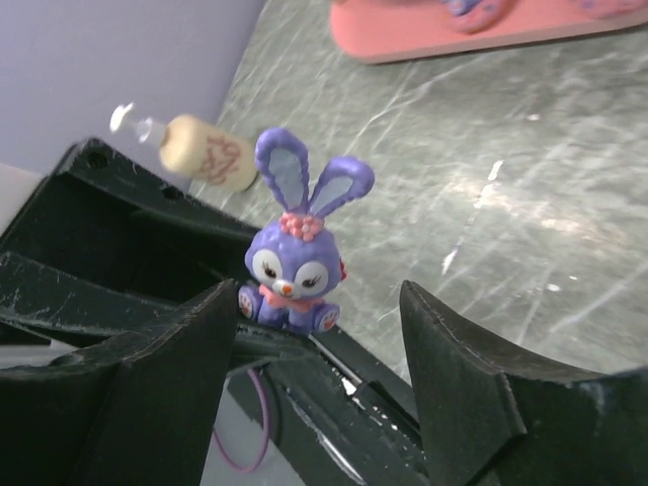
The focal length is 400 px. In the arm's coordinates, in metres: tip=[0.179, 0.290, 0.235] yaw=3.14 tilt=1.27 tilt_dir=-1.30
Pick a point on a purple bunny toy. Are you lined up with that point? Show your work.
Purple bunny toy: pixel (294, 258)
Going straight down, the gripper lands at: (317, 290)
Error right in the picture: about 0.004 m
Error up in the picture: about 0.008 m
Picture right, in the arm's axes = (cos(yaw), sin(yaw)) = (cos(3.14), sin(3.14)) = (-1.000, 0.002)
Picture up, in the arm's axes = (-sin(yaw), cos(yaw)) = (-0.002, -1.000)
Move = error right * picture right + error up * picture up = 0.004 * (-1.000, 0.002) + 0.008 * (-0.002, -1.000) = (-0.004, -0.008) m
New position = tip + move = (0.179, 0.290) + (-0.004, -0.008) = (0.175, 0.282) m
Distance to move = sqrt((-0.004)^2 + (-0.008)^2) = 0.009 m
Lined up (within 0.02 m)? 0.009 < 0.02, so yes
